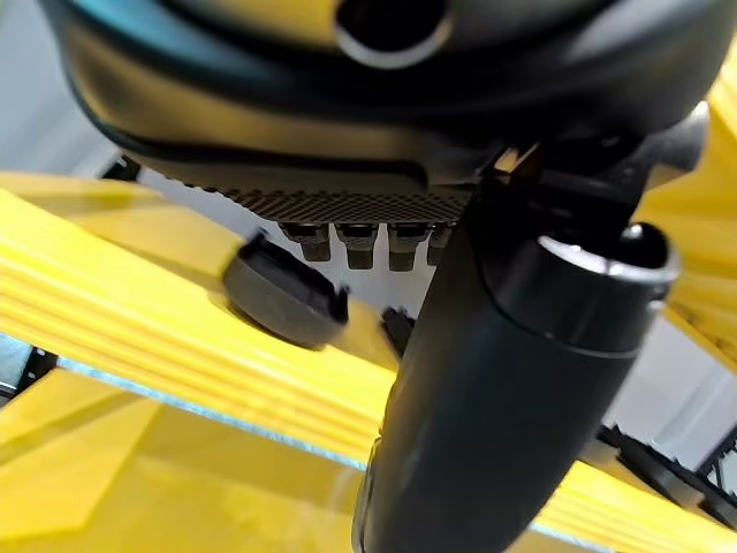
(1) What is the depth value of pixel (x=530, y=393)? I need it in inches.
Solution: 2.5 inches
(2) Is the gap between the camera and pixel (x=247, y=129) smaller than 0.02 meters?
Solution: No
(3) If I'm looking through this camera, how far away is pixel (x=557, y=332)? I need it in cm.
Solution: 5.9 centimeters
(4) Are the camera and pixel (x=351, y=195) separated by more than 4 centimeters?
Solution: Yes
